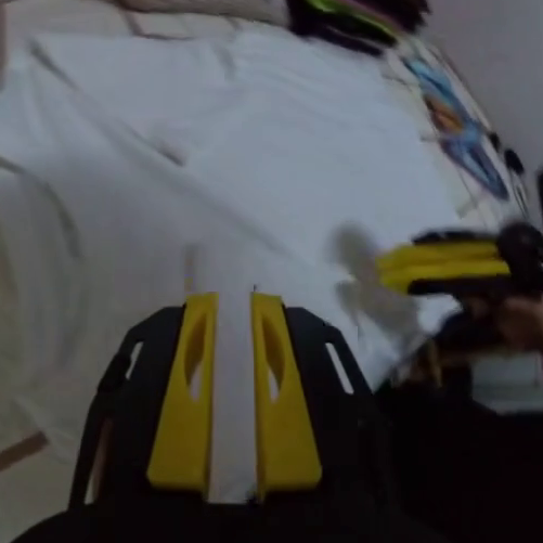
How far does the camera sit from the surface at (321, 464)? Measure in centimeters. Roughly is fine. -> 6 centimeters
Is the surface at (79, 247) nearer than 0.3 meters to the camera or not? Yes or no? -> yes
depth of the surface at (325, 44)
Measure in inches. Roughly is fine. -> 22 inches
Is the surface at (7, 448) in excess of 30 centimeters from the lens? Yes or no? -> no
